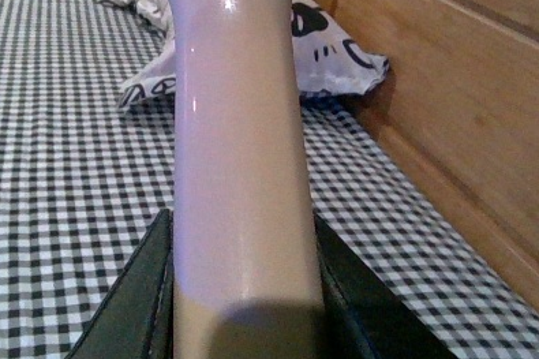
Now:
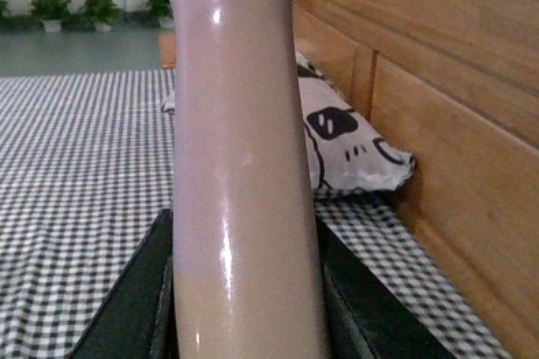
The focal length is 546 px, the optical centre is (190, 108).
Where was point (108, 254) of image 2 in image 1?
[49, 149]
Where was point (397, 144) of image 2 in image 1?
[366, 46]
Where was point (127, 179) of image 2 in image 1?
[62, 69]
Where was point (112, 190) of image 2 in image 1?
[46, 80]
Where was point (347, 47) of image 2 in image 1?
out of view
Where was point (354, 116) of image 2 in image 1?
[323, 15]
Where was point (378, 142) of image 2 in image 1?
[348, 44]
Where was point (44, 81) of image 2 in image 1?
out of view
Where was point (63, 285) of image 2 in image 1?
out of view
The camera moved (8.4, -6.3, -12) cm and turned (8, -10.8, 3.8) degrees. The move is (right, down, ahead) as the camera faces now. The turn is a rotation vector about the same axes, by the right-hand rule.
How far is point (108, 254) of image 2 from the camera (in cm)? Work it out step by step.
Same point in image 1: (49, 149)
Lens distortion: small
Corrected for the turn = (49, 149) rotated by (-8, 10.8, -3.8) degrees = (159, 231)
Shift in x = 159 - 108 = 51 px
Pixels from centre = 159 - 190 = -31 px
Depth = (focal length * move right - pixels from centre * move ahead) / shift = (546 * 8.4 - (-31) * (-12)) / 51 = (4586.4 - 372) / 51 = 4214.4 / 51 = 82.6 cm
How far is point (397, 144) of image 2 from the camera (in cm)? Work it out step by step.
Same point in image 1: (366, 46)
Lens distortion: small
Corrected for the turn = (366, 46) rotated by (-8, 10.8, -3.8) degrees = (484, 105)
Shift in x = 484 - 397 = 87 px
Pixels from centre = 484 - 190 = 294 px
Depth = (focal length * move right - pixels from centre * move ahead) / shift = (546 * 8.4 - 294 * (-12)) / 87 = (4586.4 - (-3528)) / 87 = 8114.4 / 87 = 93.3 cm
